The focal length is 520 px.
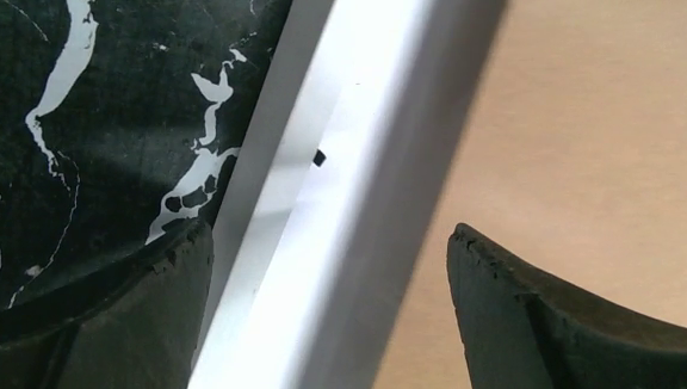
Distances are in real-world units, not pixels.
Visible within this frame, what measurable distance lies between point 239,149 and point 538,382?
3.93 inches

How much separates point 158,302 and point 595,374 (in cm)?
7.9

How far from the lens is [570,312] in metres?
0.082

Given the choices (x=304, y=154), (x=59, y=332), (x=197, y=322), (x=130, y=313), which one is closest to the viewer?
(x=59, y=332)

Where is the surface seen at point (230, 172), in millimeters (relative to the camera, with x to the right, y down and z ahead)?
(-34, -7, 153)

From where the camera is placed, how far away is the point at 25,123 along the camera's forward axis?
0.348 feet

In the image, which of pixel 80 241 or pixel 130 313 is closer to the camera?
pixel 130 313

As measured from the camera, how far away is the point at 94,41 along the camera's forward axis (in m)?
0.105

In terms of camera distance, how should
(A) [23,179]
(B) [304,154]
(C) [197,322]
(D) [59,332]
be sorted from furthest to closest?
(B) [304,154], (C) [197,322], (A) [23,179], (D) [59,332]

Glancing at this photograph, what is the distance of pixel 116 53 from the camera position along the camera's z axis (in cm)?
11.0

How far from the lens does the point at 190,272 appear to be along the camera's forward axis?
0.128 m

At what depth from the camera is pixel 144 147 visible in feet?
0.421

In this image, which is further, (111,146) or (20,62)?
(111,146)

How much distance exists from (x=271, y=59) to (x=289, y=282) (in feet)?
0.297

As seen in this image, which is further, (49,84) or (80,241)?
(80,241)

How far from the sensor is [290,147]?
150 millimetres

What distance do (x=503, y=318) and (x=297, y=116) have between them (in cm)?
7.7

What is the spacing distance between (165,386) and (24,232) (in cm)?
5.0

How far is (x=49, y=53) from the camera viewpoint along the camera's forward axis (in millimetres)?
101

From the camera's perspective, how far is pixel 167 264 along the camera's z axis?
110mm

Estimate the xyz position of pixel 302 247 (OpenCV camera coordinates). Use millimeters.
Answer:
(-15, 19, 188)

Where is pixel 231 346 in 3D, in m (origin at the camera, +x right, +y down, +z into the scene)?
(-0.041, 0.056, 0.192)

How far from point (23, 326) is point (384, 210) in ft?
0.467
